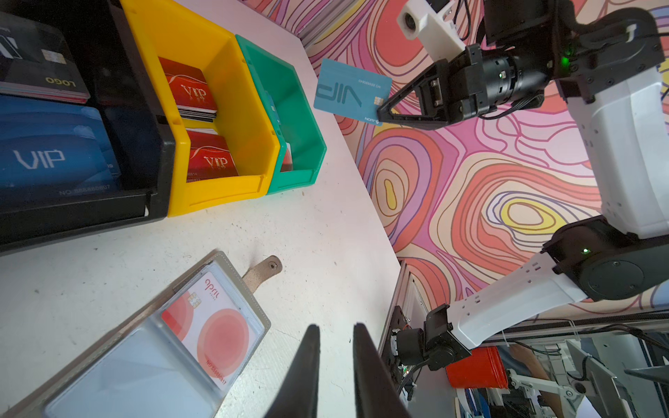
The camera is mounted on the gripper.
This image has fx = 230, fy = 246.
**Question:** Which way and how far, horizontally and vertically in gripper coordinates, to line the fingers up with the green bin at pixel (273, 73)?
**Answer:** Aligning the claw with the green bin at pixel (273, 73) in the tool frame takes 9.4 cm left and 9.7 cm up.

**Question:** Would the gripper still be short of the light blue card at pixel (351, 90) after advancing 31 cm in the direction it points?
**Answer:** no

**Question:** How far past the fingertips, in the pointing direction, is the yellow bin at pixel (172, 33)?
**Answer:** 23.0 cm ahead.

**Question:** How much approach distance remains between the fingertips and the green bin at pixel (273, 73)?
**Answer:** Around 35.4 cm forward.

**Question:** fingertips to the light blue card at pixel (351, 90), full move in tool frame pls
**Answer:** Shift 2.2 cm right, 7.7 cm up and 24.5 cm forward.

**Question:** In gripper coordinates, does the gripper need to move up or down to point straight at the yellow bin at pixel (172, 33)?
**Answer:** For pointing at the yellow bin at pixel (172, 33), the required vertical shift in the gripper's own frame is up.

